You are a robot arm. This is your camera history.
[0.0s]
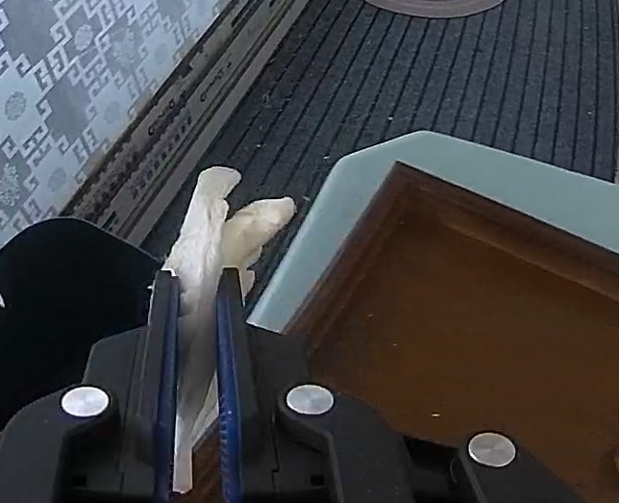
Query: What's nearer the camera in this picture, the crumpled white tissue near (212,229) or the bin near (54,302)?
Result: the crumpled white tissue
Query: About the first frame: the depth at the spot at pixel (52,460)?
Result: 69 millimeters
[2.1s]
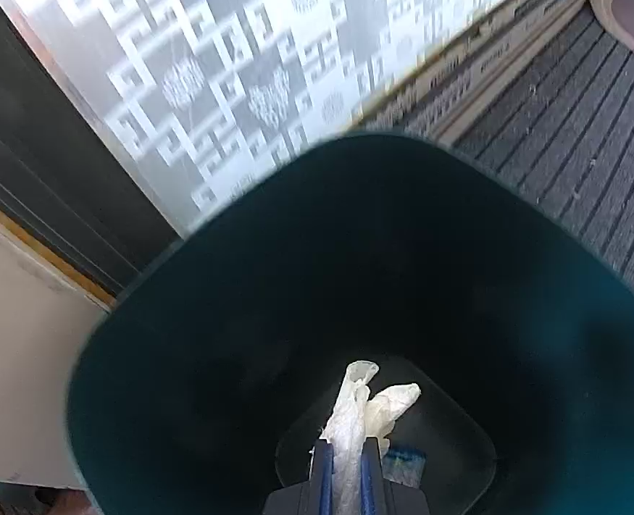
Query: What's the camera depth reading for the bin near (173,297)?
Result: 212 millimeters
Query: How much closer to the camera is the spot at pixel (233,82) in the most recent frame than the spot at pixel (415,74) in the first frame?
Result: 645 millimeters
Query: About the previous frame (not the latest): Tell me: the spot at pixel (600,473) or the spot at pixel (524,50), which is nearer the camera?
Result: the spot at pixel (600,473)
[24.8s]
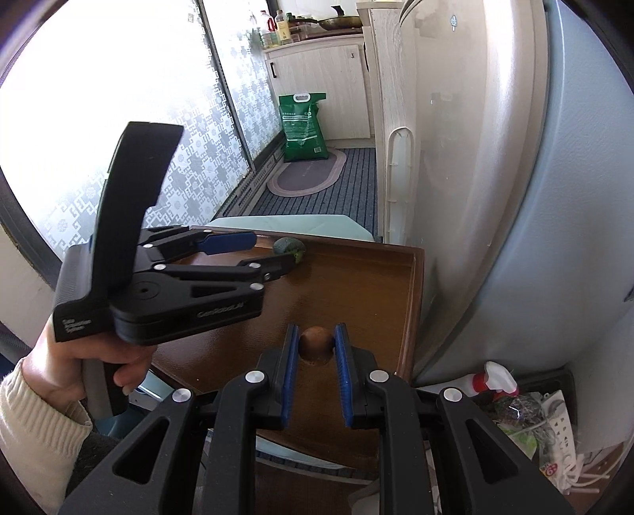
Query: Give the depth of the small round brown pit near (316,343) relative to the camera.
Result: 116 millimeters
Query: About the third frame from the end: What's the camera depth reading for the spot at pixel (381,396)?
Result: 212 millimeters
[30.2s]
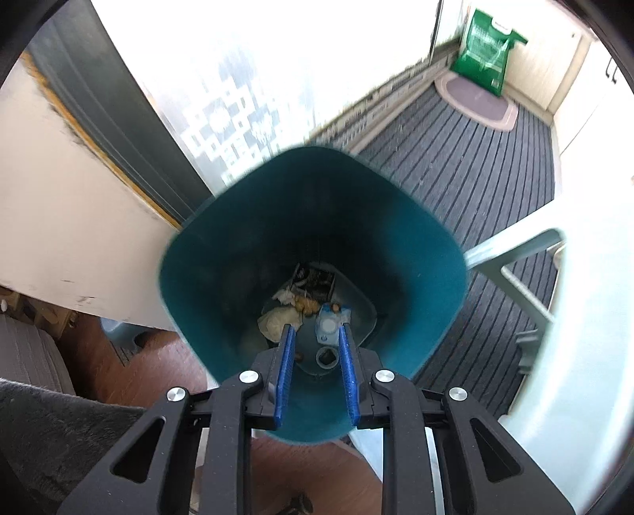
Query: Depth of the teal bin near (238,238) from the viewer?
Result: 271 millimeters
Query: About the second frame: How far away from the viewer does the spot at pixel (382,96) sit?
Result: 431 millimeters
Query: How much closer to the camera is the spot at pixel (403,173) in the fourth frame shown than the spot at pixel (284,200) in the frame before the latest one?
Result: 559 millimeters
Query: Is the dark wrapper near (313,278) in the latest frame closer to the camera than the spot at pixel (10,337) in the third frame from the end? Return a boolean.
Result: false
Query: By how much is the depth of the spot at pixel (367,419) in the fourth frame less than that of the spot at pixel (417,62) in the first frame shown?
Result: 874 millimeters
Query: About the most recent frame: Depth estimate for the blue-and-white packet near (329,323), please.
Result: 417 millimeters
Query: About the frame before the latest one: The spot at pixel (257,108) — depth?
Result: 1117 millimeters
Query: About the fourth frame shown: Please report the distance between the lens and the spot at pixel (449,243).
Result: 189 millimeters
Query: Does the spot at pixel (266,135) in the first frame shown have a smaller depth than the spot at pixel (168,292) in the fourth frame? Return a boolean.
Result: false
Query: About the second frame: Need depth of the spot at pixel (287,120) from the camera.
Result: 344 millimeters
